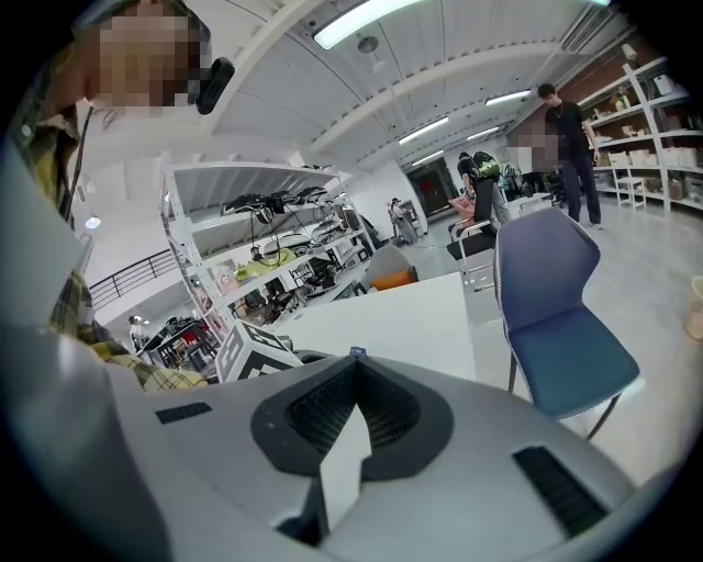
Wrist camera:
Input: How far is pixel column 336, row 306 from me, looking through this camera in m? Number only.
Output: 0.70
Input: What is the depth value of pixel column 254, row 335 in m? Number only.
Output: 0.16
Input: Find which of pixel column 296, row 155 and pixel column 238, row 186 lies farther from the camera.
Output: pixel column 296, row 155
Input: Could you check if pixel column 312, row 239 is closer to the camera than 3.7 m? (yes/no)
Output: yes
Input: Tell me the distance between pixel column 312, row 239 and pixel column 336, row 306. Report lengths in m. Number only.
Output: 0.99
Input: In the actual world, pixel column 238, row 186 is how far from pixel column 283, row 134 in m? Number only.
Output: 1.62
Input: So how far away from us is pixel column 283, row 134 in this picture in m? Number only.
Output: 1.98
